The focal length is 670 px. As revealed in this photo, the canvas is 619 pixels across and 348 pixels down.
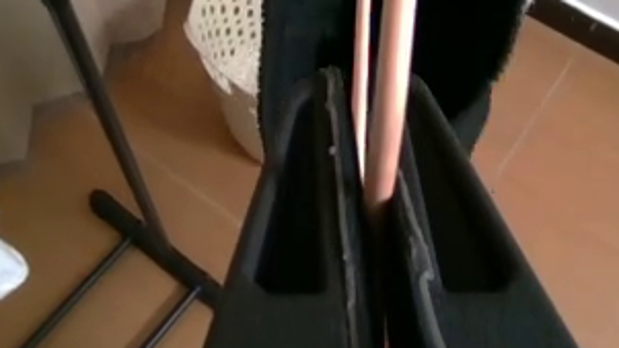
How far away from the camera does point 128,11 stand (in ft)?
4.634

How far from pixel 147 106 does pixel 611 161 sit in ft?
3.307

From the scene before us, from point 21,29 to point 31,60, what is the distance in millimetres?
93

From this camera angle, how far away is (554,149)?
1444 millimetres

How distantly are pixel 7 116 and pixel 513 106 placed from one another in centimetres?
106.4

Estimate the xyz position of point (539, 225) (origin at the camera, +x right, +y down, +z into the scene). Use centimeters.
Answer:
(46.5, 10.1, 136.3)

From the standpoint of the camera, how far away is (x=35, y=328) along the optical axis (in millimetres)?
1230

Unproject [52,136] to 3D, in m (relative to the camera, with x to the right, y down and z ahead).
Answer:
(-0.547, -0.081, 1.418)

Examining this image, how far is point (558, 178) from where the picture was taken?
141.4 cm

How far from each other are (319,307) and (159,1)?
4.908ft

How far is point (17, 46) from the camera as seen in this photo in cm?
122.4

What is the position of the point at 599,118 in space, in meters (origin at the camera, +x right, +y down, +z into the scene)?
(0.642, -0.125, 1.475)

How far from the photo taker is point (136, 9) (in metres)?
1.436

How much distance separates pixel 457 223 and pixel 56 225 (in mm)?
1336

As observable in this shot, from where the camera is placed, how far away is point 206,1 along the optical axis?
1248mm

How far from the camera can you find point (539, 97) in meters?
1.500

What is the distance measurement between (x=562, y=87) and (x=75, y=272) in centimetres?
111.1

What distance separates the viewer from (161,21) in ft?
5.059
